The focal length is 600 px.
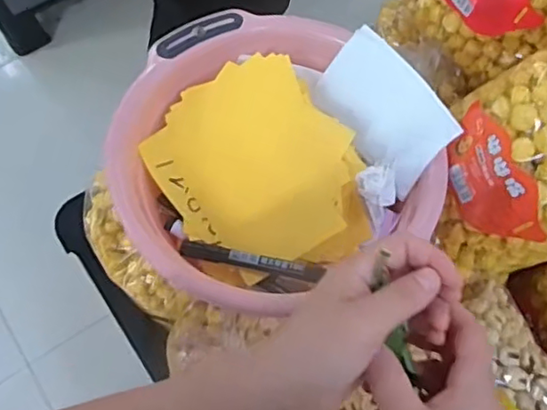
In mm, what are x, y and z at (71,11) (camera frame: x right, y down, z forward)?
(-572, -550, 1705)

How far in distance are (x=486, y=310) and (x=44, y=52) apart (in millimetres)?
1587

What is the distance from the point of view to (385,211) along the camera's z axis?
53.4cm

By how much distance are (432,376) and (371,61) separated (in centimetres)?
29.2

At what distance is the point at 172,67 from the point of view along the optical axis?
543 mm

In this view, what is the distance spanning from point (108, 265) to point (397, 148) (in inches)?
12.07

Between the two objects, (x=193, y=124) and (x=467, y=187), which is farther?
(x=193, y=124)

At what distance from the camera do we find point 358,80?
1.818ft

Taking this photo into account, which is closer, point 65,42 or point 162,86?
point 162,86

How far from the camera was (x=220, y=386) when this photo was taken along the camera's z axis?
36.3 cm

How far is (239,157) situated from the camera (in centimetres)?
54.8

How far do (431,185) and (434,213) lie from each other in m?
0.026

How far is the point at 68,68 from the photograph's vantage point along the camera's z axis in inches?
72.75

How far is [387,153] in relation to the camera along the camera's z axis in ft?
1.795

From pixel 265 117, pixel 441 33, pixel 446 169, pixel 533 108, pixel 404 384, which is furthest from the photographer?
pixel 441 33

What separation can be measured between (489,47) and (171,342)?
1.402 ft

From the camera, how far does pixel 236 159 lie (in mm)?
547

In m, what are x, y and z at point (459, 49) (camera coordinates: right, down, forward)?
(0.191, -0.160, 0.605)

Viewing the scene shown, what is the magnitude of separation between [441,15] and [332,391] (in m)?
0.423

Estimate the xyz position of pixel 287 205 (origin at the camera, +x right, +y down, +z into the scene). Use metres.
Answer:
(0.013, 0.000, 0.533)

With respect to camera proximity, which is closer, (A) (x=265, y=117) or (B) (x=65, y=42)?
(A) (x=265, y=117)

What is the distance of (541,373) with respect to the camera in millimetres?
519

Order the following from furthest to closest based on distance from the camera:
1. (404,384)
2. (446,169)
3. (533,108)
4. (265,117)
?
(265,117) → (446,169) → (533,108) → (404,384)
